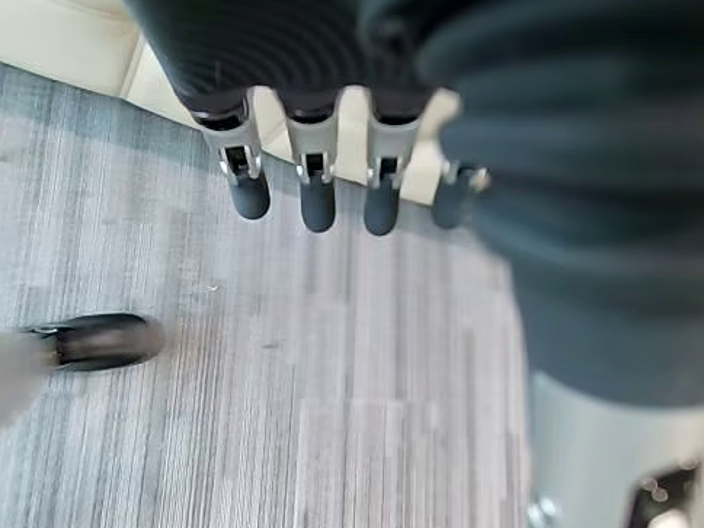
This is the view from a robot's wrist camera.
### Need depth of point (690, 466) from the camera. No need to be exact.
Approx. 60 mm

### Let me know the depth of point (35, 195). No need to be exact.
Approx. 573 mm

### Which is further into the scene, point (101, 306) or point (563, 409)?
Point (101, 306)

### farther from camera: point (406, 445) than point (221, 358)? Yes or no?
Yes

